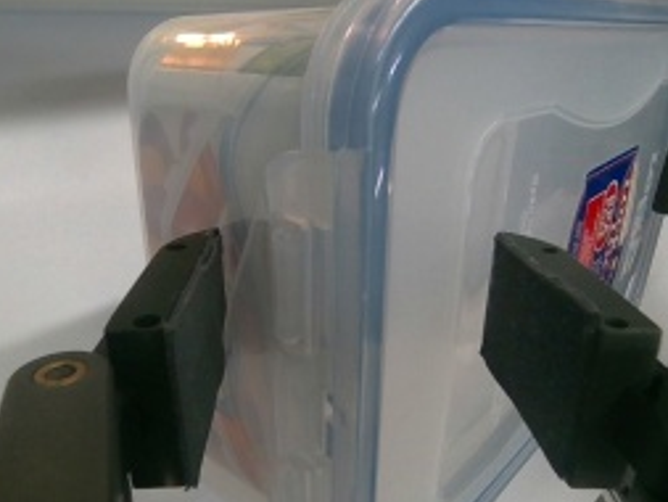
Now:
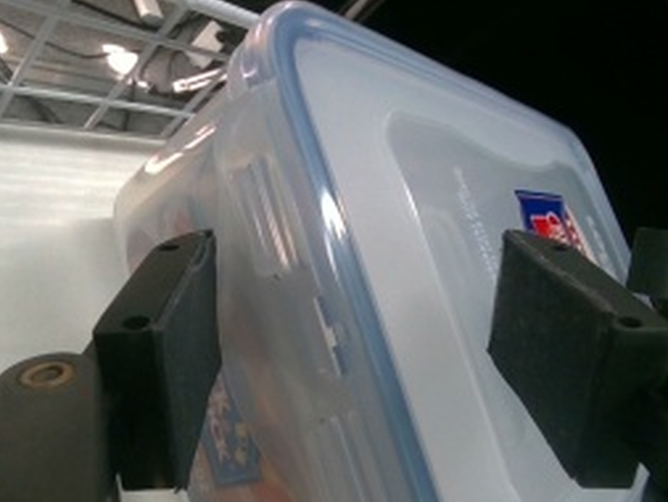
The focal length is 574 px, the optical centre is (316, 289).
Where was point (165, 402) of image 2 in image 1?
on the gripper
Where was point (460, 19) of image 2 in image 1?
out of view
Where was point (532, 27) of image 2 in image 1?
out of view
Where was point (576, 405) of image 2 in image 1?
on the gripper
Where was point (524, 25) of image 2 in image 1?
out of view
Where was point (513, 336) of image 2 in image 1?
on the gripper
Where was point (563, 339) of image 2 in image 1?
on the gripper
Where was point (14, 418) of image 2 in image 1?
on the gripper
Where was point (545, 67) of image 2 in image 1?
out of view
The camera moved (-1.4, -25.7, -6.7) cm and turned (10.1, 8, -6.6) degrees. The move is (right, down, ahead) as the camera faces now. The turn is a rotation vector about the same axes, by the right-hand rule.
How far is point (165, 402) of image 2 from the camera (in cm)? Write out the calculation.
In image 1: it moves with the camera, so can't triangulate
Depth ≈ 7.9 cm
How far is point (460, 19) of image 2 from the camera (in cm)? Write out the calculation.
In image 1: out of view, so can't triangulate
Depth ≈ 132.1 cm
